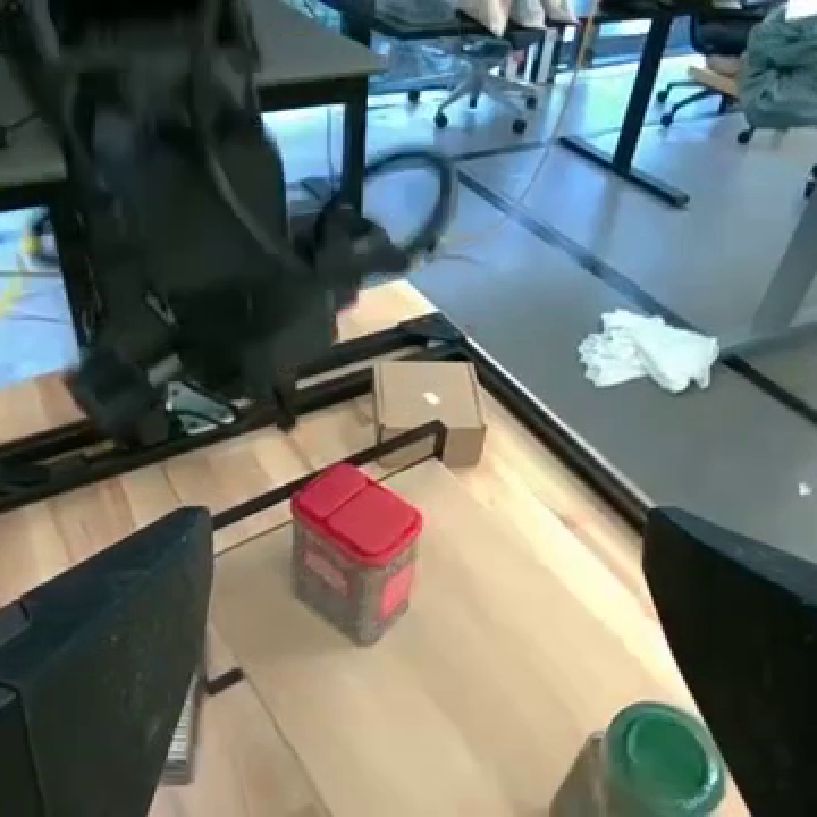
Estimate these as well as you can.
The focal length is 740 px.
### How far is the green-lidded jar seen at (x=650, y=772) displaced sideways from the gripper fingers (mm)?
right by 97 mm

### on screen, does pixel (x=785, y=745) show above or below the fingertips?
below

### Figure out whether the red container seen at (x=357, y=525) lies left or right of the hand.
left

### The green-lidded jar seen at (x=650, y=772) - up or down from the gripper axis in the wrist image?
down

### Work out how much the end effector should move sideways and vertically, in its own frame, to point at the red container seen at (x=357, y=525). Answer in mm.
left by 13 mm / down by 136 mm

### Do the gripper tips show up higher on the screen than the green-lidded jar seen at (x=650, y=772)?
yes

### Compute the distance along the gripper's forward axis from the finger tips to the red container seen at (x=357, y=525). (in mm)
approximately 247 mm

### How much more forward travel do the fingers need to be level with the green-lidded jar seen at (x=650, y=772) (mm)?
approximately 113 mm

